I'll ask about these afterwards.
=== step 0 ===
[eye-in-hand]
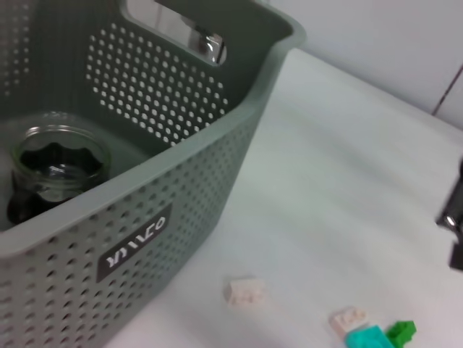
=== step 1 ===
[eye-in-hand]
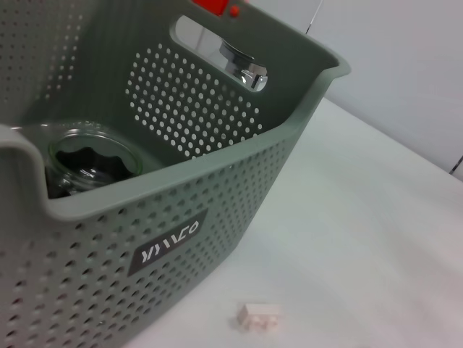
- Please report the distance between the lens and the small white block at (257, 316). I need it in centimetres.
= 34.5
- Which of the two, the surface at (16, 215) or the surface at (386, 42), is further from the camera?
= surface at (386, 42)
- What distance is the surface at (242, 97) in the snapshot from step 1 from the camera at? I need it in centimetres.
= 39.9
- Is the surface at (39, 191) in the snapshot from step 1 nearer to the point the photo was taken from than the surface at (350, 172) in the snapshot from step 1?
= yes
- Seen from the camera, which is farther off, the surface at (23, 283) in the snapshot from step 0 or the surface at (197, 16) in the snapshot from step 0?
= surface at (197, 16) in the snapshot from step 0
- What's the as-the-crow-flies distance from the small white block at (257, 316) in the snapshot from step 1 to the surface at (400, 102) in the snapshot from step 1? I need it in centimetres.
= 64.3
